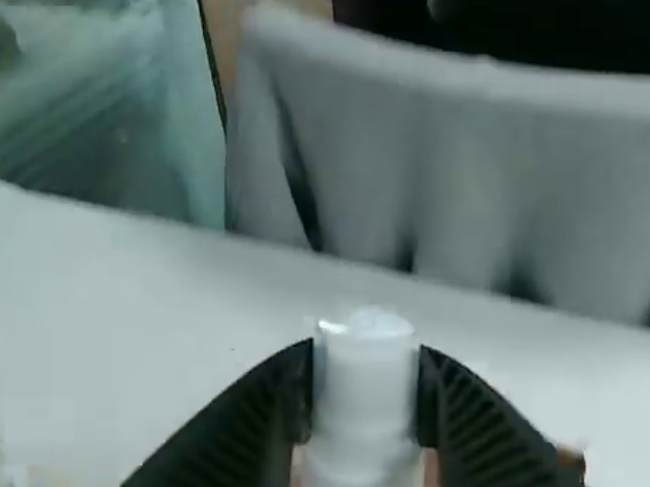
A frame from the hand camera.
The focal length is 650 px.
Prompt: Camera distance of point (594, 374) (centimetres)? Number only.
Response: 48.1

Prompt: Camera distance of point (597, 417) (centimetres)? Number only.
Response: 44.8

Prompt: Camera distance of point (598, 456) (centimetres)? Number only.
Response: 42.2

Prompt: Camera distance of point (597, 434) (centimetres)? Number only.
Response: 43.7

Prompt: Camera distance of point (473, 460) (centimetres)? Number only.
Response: 9.9

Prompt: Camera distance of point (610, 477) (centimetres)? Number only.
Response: 40.8

